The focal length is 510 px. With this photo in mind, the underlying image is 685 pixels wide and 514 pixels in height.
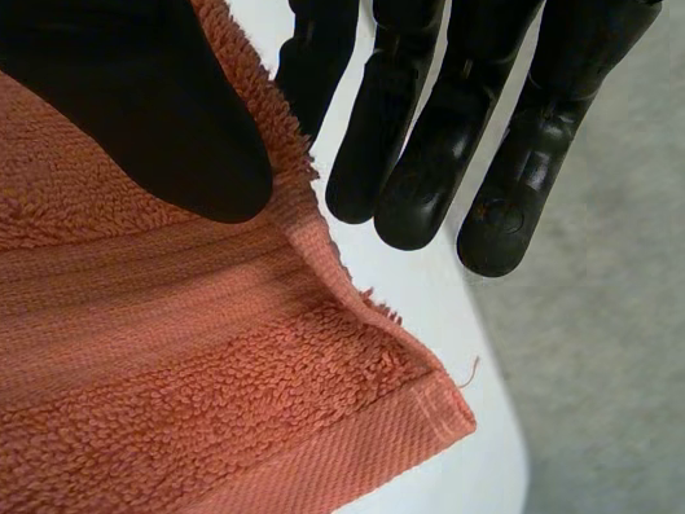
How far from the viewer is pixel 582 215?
505mm

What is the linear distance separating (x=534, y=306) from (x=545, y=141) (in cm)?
45.7

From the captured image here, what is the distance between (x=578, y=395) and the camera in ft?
1.769

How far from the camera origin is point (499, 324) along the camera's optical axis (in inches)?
22.09

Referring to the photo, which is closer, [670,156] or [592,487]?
[670,156]

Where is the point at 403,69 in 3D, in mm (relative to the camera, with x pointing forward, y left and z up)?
(141, -17, 52)

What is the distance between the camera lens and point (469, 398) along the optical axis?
0.456m

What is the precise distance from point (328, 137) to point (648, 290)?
0.345 meters

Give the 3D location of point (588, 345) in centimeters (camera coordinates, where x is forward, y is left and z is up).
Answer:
(52.6, -25.3, -9.1)

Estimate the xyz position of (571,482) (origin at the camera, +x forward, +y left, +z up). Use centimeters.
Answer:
(56.0, -25.2, -24.8)

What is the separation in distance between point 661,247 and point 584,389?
163 mm

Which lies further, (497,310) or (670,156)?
(497,310)

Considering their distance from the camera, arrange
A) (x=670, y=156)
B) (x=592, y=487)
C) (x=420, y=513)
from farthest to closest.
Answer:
1. (x=592, y=487)
2. (x=670, y=156)
3. (x=420, y=513)

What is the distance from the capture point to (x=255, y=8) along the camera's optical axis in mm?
338

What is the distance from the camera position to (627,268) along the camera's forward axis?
1.628ft

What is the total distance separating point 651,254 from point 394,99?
17.50 inches

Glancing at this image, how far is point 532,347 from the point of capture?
550 mm

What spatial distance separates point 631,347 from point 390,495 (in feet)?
1.126

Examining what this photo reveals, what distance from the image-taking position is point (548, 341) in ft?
1.779

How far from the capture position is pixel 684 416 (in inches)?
19.69

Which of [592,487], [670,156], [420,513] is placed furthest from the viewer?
[592,487]
